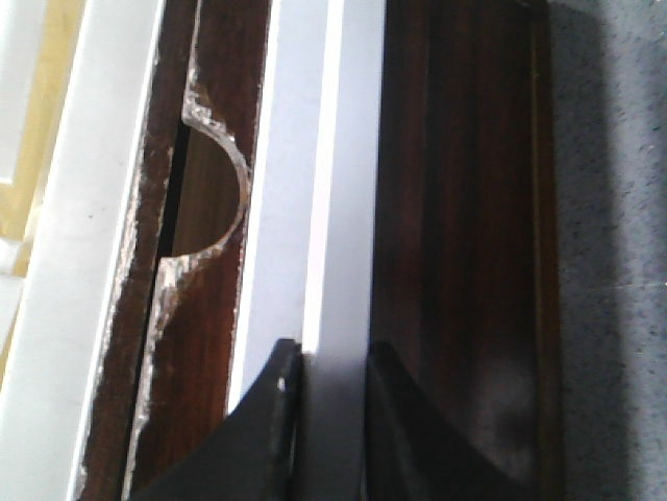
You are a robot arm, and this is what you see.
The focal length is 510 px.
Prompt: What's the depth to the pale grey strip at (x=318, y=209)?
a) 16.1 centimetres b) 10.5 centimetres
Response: b) 10.5 centimetres

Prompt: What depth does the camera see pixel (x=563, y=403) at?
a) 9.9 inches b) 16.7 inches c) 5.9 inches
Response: a) 9.9 inches

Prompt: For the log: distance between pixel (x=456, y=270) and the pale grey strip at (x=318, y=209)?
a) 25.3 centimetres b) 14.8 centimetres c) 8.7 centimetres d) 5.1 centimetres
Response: b) 14.8 centimetres

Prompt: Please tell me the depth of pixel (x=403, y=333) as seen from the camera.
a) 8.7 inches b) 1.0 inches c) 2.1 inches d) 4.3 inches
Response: a) 8.7 inches

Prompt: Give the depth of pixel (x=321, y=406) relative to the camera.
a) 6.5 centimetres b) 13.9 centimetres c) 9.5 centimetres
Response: c) 9.5 centimetres

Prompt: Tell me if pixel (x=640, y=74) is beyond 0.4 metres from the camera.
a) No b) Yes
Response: a) No

